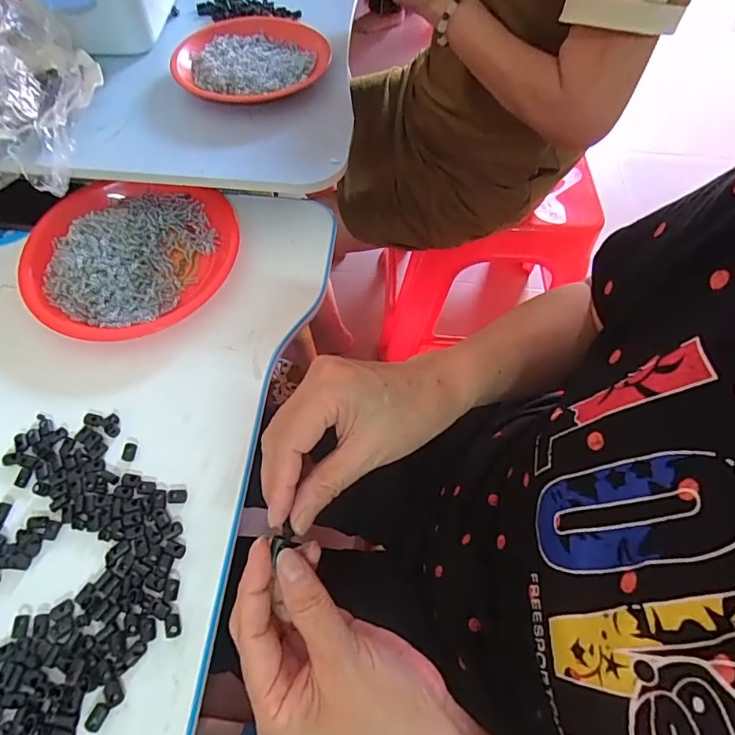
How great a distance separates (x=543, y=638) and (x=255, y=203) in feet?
1.567

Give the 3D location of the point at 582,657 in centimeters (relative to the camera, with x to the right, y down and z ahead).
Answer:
(9.8, 13.1, 24.6)

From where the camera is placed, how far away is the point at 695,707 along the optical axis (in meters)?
0.200

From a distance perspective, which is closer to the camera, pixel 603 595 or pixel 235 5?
pixel 603 595

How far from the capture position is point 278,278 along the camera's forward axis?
1.699 feet

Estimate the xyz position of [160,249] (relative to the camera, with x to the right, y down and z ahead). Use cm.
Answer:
(-23.6, -13.5, 51.2)

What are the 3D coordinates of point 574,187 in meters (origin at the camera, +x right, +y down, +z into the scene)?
(0.376, -0.334, 0.873)

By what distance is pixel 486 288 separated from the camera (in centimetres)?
138.8

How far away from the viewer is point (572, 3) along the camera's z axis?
426mm

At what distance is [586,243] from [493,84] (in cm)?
43.1

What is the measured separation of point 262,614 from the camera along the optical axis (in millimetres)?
245

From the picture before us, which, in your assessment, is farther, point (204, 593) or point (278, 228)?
point (278, 228)

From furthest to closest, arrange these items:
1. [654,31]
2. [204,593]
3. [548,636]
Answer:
1. [654,31]
2. [204,593]
3. [548,636]

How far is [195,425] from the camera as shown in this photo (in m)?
0.435

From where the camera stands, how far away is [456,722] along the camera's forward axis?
253 mm

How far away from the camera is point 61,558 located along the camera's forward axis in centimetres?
38.3

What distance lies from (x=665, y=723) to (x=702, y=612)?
0.145ft

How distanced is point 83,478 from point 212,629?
0.543ft

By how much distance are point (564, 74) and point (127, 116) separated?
51.5cm

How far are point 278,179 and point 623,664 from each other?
0.457 meters

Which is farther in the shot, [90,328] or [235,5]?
[235,5]

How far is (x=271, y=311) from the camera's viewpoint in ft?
1.623

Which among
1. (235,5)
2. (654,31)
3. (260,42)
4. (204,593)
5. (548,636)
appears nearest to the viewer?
(548,636)
